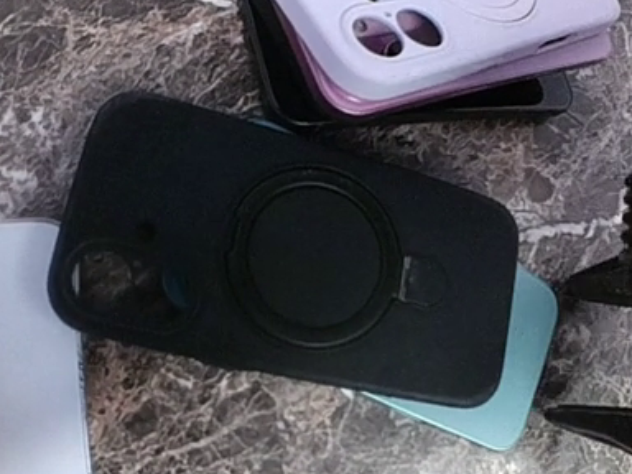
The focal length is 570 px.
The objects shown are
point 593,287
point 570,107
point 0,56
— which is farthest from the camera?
point 570,107

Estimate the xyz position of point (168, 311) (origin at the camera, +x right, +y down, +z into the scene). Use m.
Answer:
(-0.041, 0.020, 0.153)

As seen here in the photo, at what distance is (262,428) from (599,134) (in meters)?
0.213

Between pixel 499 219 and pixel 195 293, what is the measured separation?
4.36 inches

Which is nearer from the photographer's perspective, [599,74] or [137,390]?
[137,390]

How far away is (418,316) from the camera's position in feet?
0.588

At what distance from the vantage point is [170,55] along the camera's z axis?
0.625 feet

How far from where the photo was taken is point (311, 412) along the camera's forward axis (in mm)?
181

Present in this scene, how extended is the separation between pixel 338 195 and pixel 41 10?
0.126 meters

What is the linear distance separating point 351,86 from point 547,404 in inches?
5.94

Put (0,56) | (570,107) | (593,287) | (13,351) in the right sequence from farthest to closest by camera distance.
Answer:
(570,107)
(593,287)
(0,56)
(13,351)

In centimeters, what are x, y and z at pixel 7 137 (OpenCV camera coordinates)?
(-10.1, -3.5, 16.6)

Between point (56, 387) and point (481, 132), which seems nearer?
point (56, 387)

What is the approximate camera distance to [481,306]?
188 mm

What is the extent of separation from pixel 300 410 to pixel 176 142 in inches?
3.71

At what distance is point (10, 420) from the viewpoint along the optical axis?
143 millimetres

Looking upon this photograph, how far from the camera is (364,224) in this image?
17.9cm

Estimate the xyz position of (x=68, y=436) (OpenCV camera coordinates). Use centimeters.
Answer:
(-7.3, 5.8, 14.8)

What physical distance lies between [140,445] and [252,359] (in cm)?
4.6

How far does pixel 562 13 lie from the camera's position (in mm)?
192

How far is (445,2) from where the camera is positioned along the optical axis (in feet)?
0.570

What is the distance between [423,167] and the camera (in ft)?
0.707
